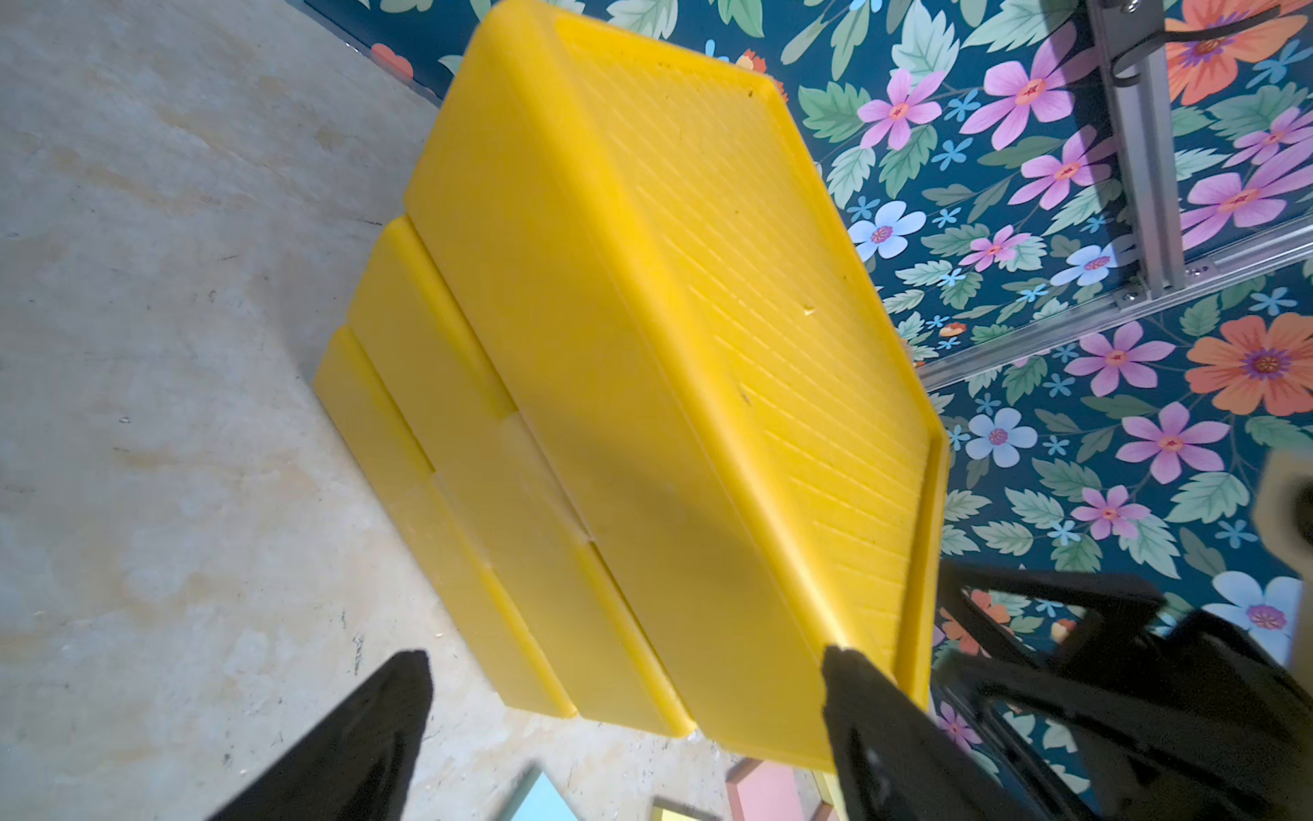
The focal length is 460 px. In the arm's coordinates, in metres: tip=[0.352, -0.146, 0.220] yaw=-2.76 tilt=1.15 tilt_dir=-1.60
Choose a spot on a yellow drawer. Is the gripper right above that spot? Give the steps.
Yellow drawer: at (622, 209)
Where the gripper would land: (359, 686)
Gap right in the picture ≈ -0.028 m, ignoring height (the point only appears right of the landing spot because of the viewpoint)
Gap up in the picture ≈ 0.087 m
Picture right, in the arm's axes = (cos(yaw), sin(yaw)) = (cos(-2.76), sin(-2.76)) = (-0.928, -0.372)
Picture up, in the arm's axes = (-sin(yaw), cos(yaw)) = (0.372, -0.928)
Move = gap right · picture right + gap up · picture up = -0.028 · (-0.928, -0.372) + 0.087 · (0.372, -0.928) = (0.058, -0.070) m
New position = tip + move = (0.352, -0.146) + (0.058, -0.070) = (0.410, -0.216) m
Length of the move = √(0.058² + (-0.070)²) = 0.091 m
Lined up (within 0.02 m)? 0.091 ≥ 0.02, so no
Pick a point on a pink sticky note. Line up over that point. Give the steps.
Pink sticky note: at (763, 791)
Where the gripper would land: (359, 686)
Gap right in the picture ≈ 0.331 m
Gap up in the picture ≈ -0.069 m
Picture right, in the arm's axes = (cos(yaw), sin(yaw)) = (cos(-2.76), sin(-2.76)) = (-0.928, -0.372)
Picture up, in the arm's axes = (-sin(yaw), cos(yaw)) = (0.372, -0.928)
Move = gap right · picture right + gap up · picture up = 0.331 · (-0.928, -0.372) + (-0.069) · (0.372, -0.928) = (-0.333, -0.059) m
New position = tip + move = (0.352, -0.146) + (-0.333, -0.059) = (0.019, -0.205) m
Length of the move = √((-0.333)² + (-0.059)²) = 0.338 m
Lined up before the move (within 0.02 m)? 0.338 ≥ 0.02, so no
